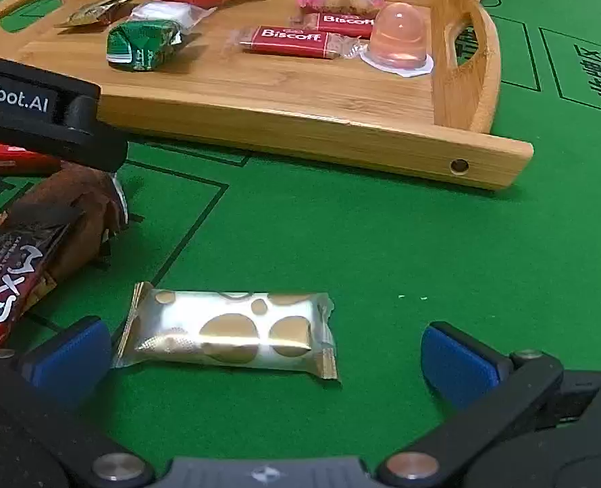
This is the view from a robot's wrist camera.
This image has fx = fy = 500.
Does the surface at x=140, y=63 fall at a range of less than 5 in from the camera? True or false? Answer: false
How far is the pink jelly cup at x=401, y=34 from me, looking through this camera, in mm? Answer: 280 mm.
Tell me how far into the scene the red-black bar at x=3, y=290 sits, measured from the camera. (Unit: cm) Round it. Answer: Roughly 13 cm from the viewpoint.
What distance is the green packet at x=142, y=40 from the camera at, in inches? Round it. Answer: About 10 in from the camera.
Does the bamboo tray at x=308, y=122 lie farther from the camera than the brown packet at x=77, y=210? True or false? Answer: true
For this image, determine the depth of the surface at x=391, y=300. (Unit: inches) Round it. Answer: Close to 7 in.
